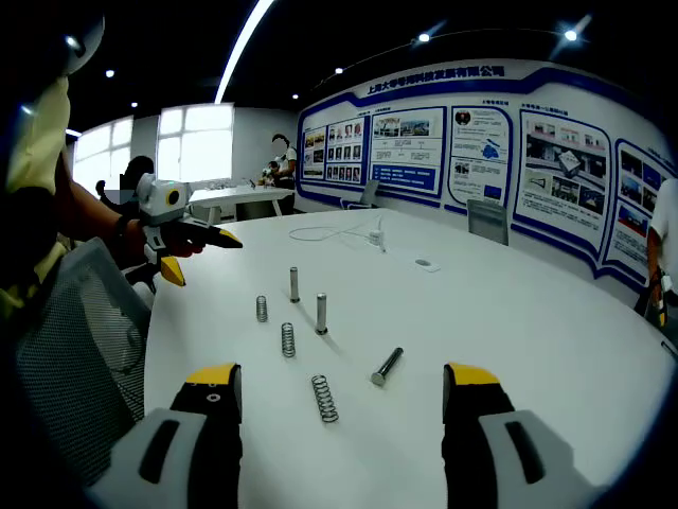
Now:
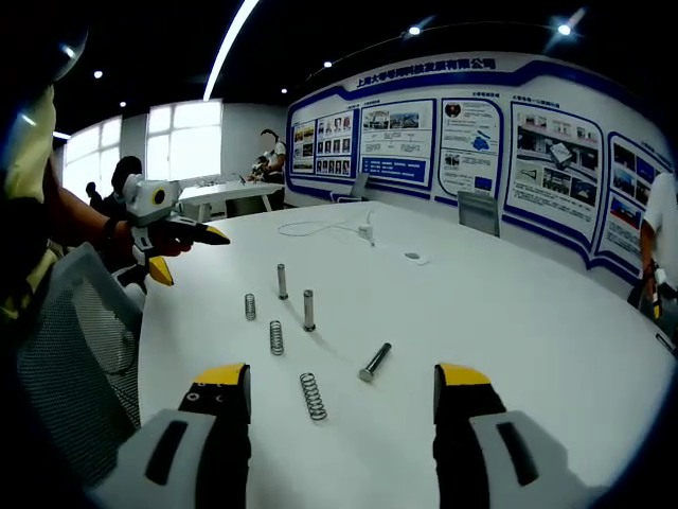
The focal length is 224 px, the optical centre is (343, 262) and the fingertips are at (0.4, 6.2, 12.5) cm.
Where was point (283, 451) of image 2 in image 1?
[290, 452]
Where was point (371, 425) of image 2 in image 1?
[381, 428]
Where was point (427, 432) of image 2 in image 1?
[436, 431]
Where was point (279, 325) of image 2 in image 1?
[291, 327]
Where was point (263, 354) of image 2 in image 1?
[273, 356]
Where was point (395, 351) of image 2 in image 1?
[406, 355]
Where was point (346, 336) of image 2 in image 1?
[358, 340]
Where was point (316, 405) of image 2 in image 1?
[327, 407]
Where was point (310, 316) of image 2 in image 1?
[323, 319]
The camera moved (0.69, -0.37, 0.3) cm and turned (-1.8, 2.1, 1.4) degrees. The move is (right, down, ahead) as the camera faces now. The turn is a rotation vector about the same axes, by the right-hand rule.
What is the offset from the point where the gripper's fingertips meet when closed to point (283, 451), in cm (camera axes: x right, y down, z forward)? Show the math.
In image 1: (290, 452)
Lens distortion: too large to triangulate
Depth by eye ≈ 13.4 cm
Right of the camera ≈ -5.0 cm
Down from the camera ≈ 15.9 cm
Offset = (right, down, depth) - fingertips = (-5.0, 15.9, 13.4) - (0.4, 6.2, 12.5) = (-5.4, 9.7, 0.9) cm
Between the fingers? no
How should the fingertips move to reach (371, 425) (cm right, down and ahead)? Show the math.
In image 1: (381, 428)
Lens distortion: too large to triangulate
Depth by eye ≈ 16.5 cm
Right of the camera ≈ 2.6 cm
Down from the camera ≈ 15.0 cm
Offset = (right, down, depth) - fingertips = (2.6, 15.0, 16.5) - (0.4, 6.2, 12.5) = (2.2, 8.8, 4.0) cm
Between the fingers? no
